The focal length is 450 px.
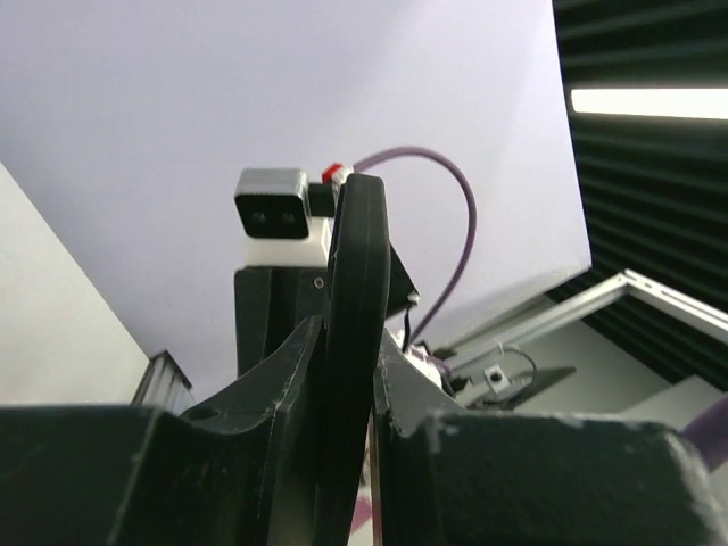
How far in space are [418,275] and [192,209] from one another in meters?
0.452

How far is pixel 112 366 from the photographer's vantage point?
65.1 centimetres

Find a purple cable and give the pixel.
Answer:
(472, 211)

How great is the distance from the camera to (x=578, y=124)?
2661 millimetres

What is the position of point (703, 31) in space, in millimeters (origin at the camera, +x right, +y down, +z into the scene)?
(1354, -977, 1754)

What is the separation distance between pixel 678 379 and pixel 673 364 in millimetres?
93

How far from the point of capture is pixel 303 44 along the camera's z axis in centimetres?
70.5

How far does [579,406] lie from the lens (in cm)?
277.0

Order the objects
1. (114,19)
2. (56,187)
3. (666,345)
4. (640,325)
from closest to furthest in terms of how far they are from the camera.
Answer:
(114,19) → (56,187) → (666,345) → (640,325)

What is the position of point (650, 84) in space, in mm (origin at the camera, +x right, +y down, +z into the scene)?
(1356, -909, 2077)

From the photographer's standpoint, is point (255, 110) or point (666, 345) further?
point (666, 345)

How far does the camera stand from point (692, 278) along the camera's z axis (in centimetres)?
244.8

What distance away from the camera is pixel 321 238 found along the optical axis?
0.287 m

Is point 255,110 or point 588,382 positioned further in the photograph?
point 588,382

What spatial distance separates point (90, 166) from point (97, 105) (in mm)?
92

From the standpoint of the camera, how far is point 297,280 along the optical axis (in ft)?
0.878

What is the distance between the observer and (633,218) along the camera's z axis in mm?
2580

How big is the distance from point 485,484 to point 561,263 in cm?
107.7

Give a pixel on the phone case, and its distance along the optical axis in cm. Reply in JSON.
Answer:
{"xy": [358, 262], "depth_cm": 9.4}
